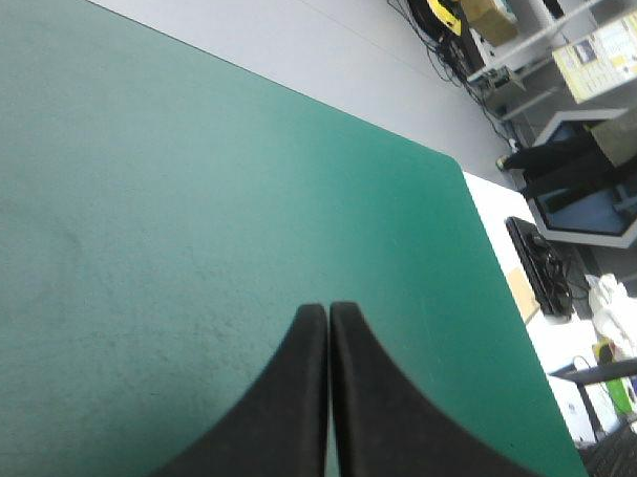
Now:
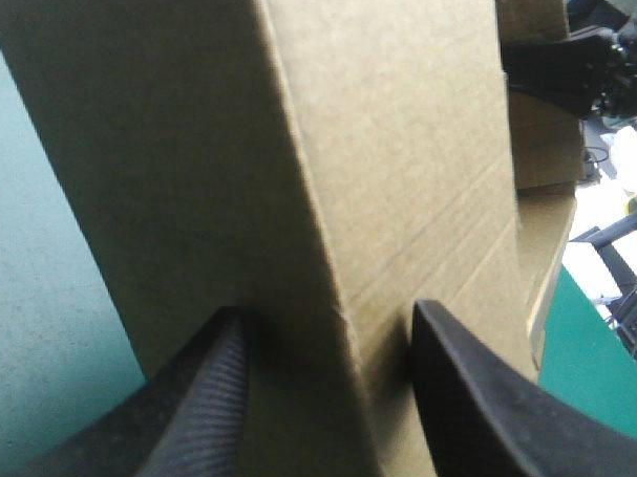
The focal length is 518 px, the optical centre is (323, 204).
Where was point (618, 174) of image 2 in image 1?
[593, 319]
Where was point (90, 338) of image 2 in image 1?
[176, 387]
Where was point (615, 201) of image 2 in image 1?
[589, 342]
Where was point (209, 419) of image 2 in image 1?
on the gripper
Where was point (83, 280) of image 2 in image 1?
[177, 323]
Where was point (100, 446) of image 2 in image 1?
on the gripper
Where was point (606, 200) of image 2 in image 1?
[581, 339]
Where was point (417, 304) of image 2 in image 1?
on the gripper
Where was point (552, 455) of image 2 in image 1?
on the gripper
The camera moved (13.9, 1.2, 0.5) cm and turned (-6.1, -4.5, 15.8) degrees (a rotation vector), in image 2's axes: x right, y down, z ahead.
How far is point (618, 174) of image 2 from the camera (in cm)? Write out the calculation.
Same point in image 1: (593, 319)
Lens distortion: small
Corrected for the turn = (593, 319) rotated by (6.1, 4.5, -15.8) degrees = (658, 181)
Disparity in x = 658 - 618 = 40 px
Pixels from centre = 658 - 323 = 335 px
Depth = (focal length · move right - pixels from centre · move ahead) / disparity = (518 · 13.9 - 335 · 0.5) / 40 = (7200.2 - 167.5) / 40 = 7032.7 / 40 = 175.8 cm
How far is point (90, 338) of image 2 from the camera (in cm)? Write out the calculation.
Same point in image 1: (176, 387)
Lens distortion: small
Corrected for the turn = (176, 387) rotated by (6.1, 4.5, -15.8) degrees = (268, 351)
Disparity in x = 268 - 90 = 178 px
Pixels from centre = 268 - 323 = -55 px
Depth = (focal length · move right - pixels from centre · move ahead) / disparity = (518 · 13.9 - (-55) · 0.5) / 178 = (7200.2 - (-27.5)) / 178 = 7227.7 / 178 = 40.6 cm
